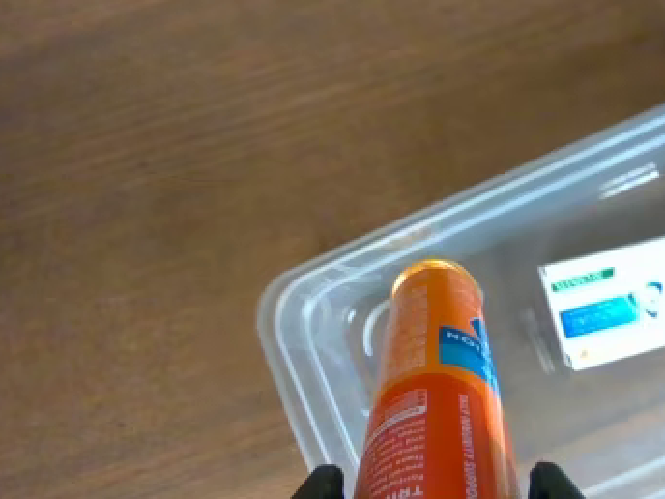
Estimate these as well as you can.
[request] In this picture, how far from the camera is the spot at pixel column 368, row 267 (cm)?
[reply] 25.9cm
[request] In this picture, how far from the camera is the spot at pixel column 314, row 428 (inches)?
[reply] 9.5in
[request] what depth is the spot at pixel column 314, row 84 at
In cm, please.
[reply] 36.5cm
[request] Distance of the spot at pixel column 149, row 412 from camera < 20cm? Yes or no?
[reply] no
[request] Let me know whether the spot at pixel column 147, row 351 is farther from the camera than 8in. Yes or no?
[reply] yes
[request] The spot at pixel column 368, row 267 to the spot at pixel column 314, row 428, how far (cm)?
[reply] 6.7cm
